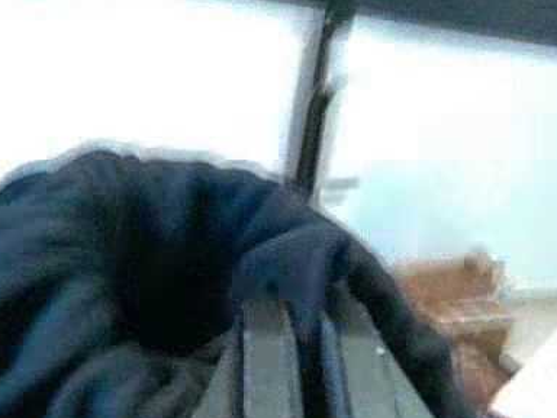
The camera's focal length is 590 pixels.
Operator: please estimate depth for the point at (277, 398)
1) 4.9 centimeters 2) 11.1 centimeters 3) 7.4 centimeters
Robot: 3) 7.4 centimeters
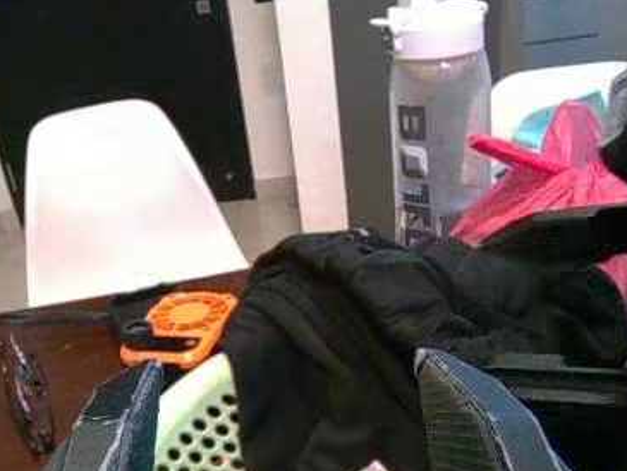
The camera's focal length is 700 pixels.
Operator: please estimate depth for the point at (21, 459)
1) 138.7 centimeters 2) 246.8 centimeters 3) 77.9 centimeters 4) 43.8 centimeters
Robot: 4) 43.8 centimeters
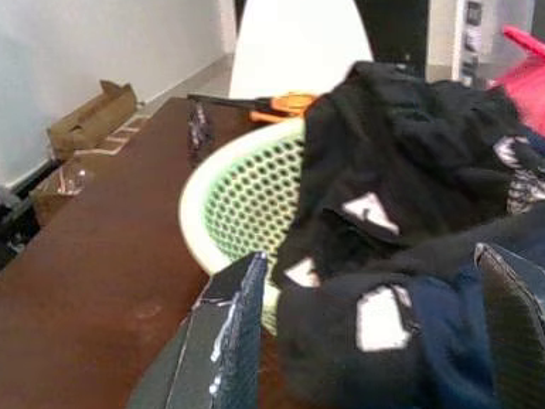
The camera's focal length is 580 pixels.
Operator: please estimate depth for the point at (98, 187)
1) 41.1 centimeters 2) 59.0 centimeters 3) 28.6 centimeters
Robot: 2) 59.0 centimeters
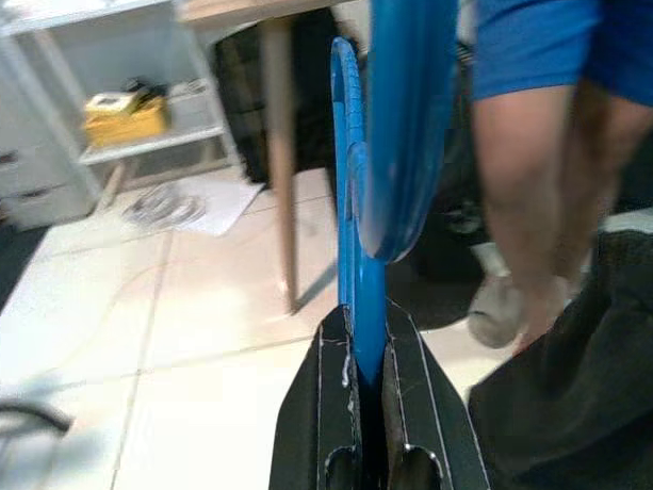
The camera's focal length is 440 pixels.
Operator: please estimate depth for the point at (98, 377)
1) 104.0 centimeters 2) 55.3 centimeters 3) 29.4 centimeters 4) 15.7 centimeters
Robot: 1) 104.0 centimeters
